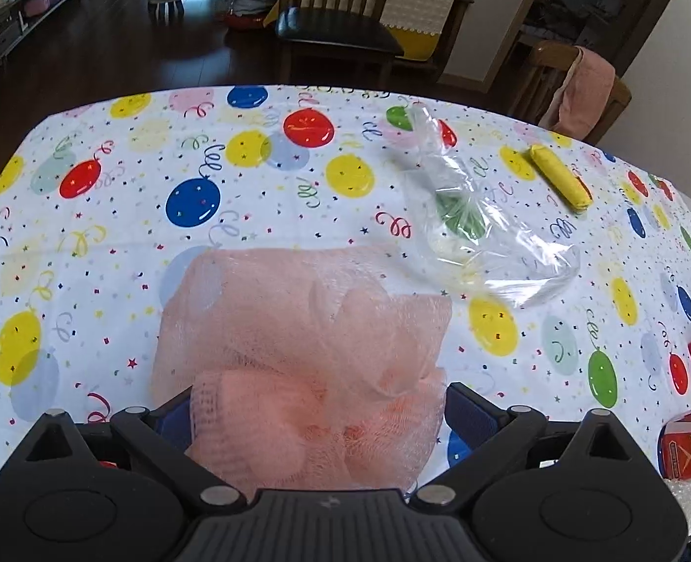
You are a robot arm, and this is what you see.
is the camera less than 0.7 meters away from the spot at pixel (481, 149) yes
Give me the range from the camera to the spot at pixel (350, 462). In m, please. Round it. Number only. 0.11
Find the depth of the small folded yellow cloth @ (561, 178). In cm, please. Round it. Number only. 32
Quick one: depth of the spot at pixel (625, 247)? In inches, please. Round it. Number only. 13
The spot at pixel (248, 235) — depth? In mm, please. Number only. 229
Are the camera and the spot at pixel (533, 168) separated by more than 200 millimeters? yes
